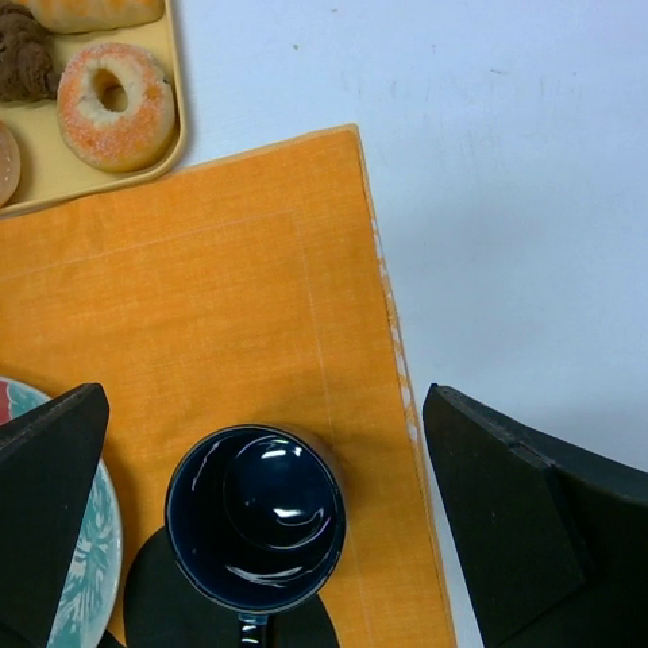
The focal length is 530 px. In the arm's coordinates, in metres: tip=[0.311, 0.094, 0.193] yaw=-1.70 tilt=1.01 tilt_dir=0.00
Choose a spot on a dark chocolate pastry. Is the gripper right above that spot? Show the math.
Dark chocolate pastry: at (0, 51)
Where the gripper would land: (324, 398)
Error right in the picture ≈ -0.222 m
Error up in the picture ≈ 0.244 m
Picture right, in the arm's axes = (cos(yaw), sin(yaw)) = (cos(-1.70), sin(-1.70)) = (-0.129, -0.992)
Picture up, in the arm's axes = (-sin(yaw), cos(yaw)) = (0.992, -0.129)
Move = error right × picture right + error up × picture up = -0.222 × (-0.129, -0.992) + 0.244 × (0.992, -0.129) = (0.271, 0.189) m
New position = tip + move = (0.311, 0.094) + (0.271, 0.189) = (0.582, 0.283) m
Length of the move = √(0.271² + 0.189²) = 0.330 m
Lined up (within 0.02 m)? 0.330 ≥ 0.02, so no
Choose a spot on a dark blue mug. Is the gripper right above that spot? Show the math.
Dark blue mug: at (255, 519)
Where the gripper would land: (324, 398)
Error right in the picture ≈ -0.043 m
Error up in the picture ≈ -0.073 m
Picture right, in the arm's axes = (cos(yaw), sin(yaw)) = (cos(-1.70), sin(-1.70)) = (-0.129, -0.992)
Picture up, in the arm's axes = (-sin(yaw), cos(yaw)) = (0.992, -0.129)
Move = error right × picture right + error up × picture up = -0.043 × (-0.129, -0.992) + (-0.073) × (0.992, -0.129) = (-0.067, 0.052) m
New position = tip + move = (0.311, 0.094) + (-0.067, 0.052) = (0.244, 0.146) m
Length of the move = √((-0.067)² + 0.052²) = 0.085 m
Lined up (within 0.02 m)? 0.085 ≥ 0.02, so no
